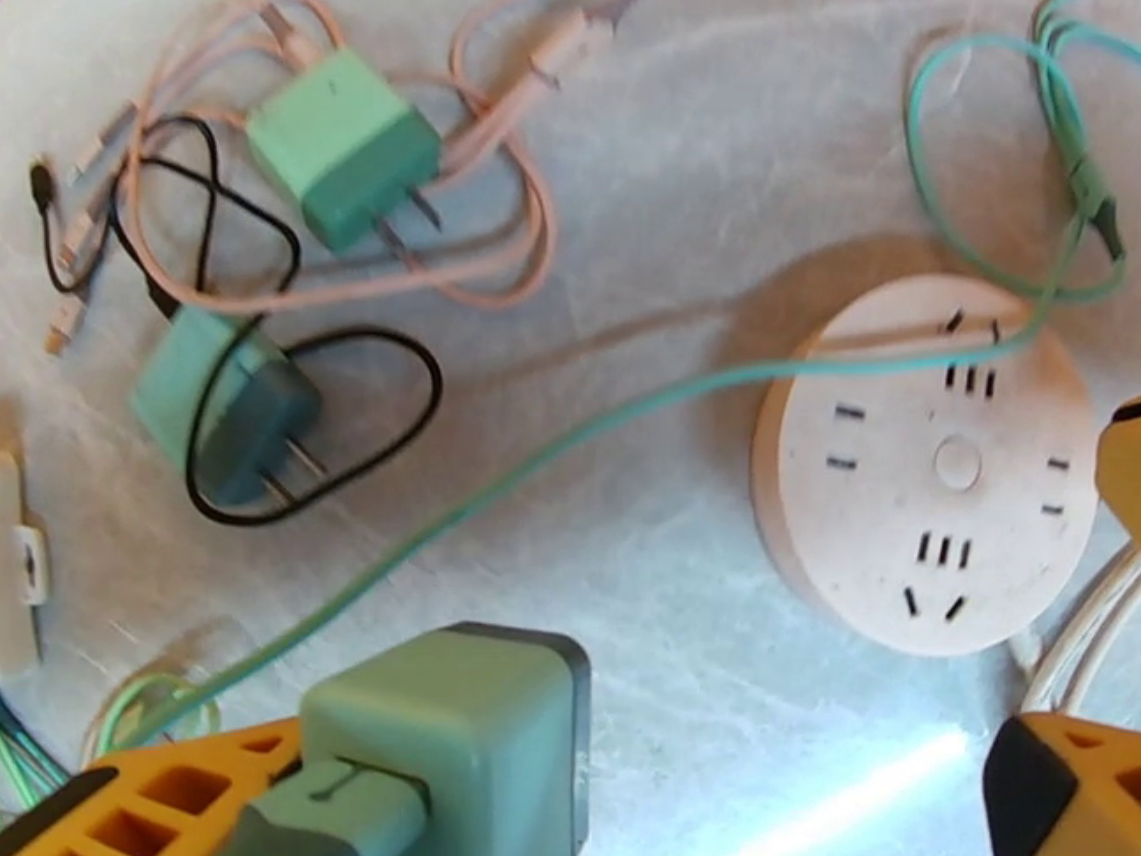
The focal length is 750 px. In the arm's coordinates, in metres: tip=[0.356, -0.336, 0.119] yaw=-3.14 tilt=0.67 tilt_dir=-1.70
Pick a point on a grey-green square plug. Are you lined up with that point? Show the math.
Grey-green square plug: pixel (451, 751)
Where the gripper would land if lowered vertically: (627, 637)
Error right in the picture ≈ -0.027 m
Error up in the picture ≈ 0.006 m (as if seen from straight overhead; perspective puts the point's pixel below the landing spot)
Picture right, in the arm's axes = (cos(yaw), sin(yaw)) = (cos(-3.14), sin(-3.14)) = (-1.000, -0.002)
Picture up, in the arm's axes = (-sin(yaw), cos(yaw)) = (0.002, -1.000)
Move = error right * picture right + error up * picture up = -0.027 * (-1.000, -0.002) + 0.006 * (0.002, -1.000) = (0.027, -0.006) m
Target = tip + move = (0.356, -0.336) + (0.027, -0.006) = (0.383, -0.342) m
Distance to move = sqrt(0.027^2 + (-0.006)^2) = 0.028 m
Lined up (within 0.02 m)? 0.028 >= 0.02, so no
